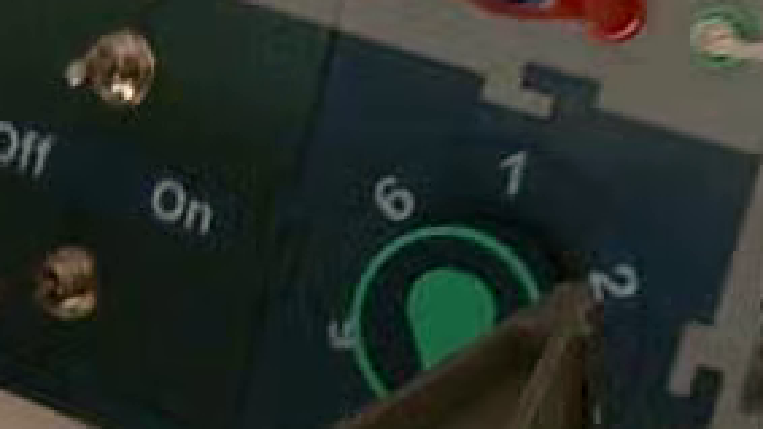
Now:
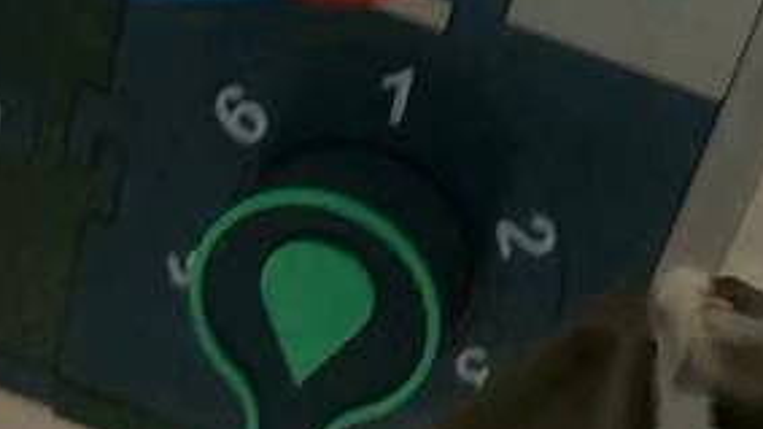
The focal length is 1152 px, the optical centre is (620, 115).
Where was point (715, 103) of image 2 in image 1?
[756, 159]
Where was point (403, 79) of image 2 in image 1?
[517, 160]
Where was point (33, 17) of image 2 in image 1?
[245, 134]
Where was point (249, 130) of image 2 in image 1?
[399, 210]
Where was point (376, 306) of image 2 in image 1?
[495, 319]
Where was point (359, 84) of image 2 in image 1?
[485, 166]
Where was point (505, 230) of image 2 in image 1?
[596, 278]
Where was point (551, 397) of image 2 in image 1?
on the gripper
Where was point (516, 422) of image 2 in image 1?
on the gripper
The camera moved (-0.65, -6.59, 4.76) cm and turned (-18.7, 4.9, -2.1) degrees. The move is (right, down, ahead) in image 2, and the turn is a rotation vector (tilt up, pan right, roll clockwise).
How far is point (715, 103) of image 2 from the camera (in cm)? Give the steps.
Match in image 1: (756, 159)
Lens distortion: small
Corrected for the turn = (756, 159) rotated by (18.7, -4.9, 2.1) degrees = (665, -222)
Disparity in y = -222 - 103 = -325 px
Pixels from centre = -222 - 115 = -337 px
Depth = (focal length · move down - pixels from centre · move ahead) / disparity = (1152 · (-6.59) - (-337) · 4.76) / (-325) = (-7591.68 - (-1604.12)) / (-325) = -5987.56 / (-325) = 18.4 cm
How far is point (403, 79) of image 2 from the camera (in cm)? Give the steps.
Match in image 1: (517, 160)
Lens distortion: small
Corrected for the turn = (517, 160) rotated by (18.7, -4.9, 2.1) degrees = (415, -233)
Disparity in y = -233 - 79 = -312 px
Pixels from centre = -233 - 115 = -348 px
Depth = (focal length · move down - pixels from centre · move ahead) / disparity = (1152 · (-6.59) - (-348) · 4.76) / (-312) = (-7591.68 - (-1656.48)) / (-312) = -5935.2 / (-312) = 19.0 cm
